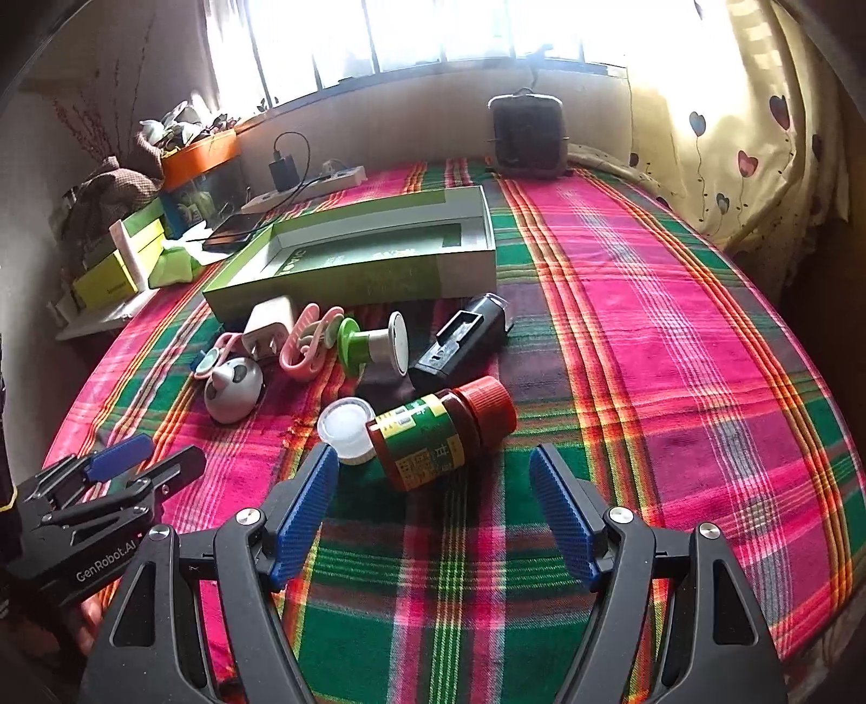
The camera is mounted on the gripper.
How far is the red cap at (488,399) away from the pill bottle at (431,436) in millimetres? The vector from the red cap at (488,399) to the pill bottle at (431,436) has a length of 27mm.
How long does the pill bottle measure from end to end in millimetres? Taking its longest dimension, the pill bottle measures about 56mm.
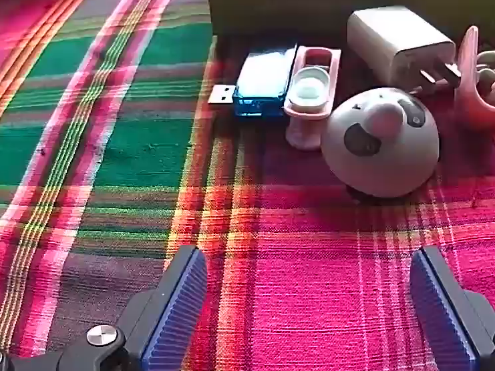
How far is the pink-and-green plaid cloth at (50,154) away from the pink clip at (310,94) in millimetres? The vector from the pink-and-green plaid cloth at (50,154) to the pink clip at (310,94) has a length of 116mm.
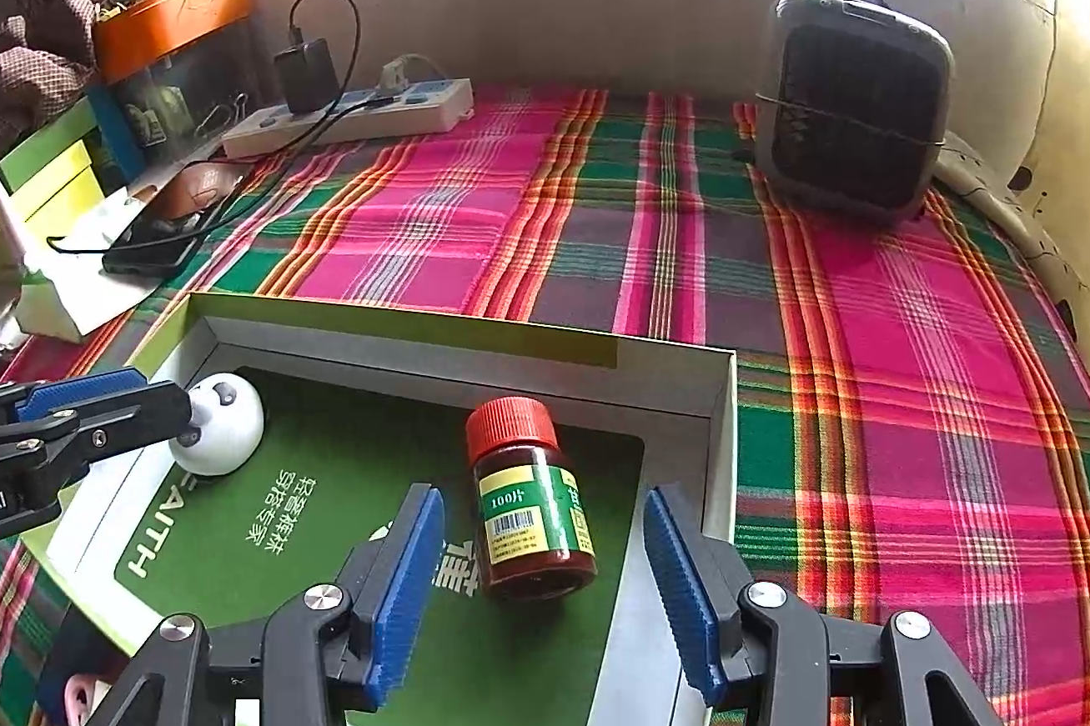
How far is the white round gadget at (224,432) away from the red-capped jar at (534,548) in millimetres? The vector from the white round gadget at (224,432) to the red-capped jar at (534,548) has a length of 132mm.
